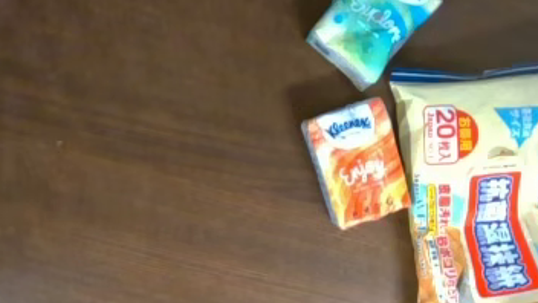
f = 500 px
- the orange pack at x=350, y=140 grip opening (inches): 2.1
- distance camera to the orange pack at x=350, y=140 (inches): 12.2
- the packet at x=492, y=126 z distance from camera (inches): 12.6
